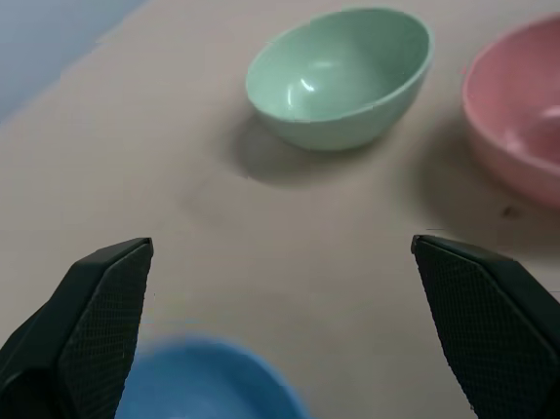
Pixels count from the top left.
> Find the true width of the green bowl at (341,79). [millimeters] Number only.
124
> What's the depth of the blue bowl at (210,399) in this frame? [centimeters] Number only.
19.4
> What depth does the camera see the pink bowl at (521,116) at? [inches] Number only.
9.5
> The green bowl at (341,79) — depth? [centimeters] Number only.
32.8
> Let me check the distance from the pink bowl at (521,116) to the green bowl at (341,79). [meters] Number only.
0.139
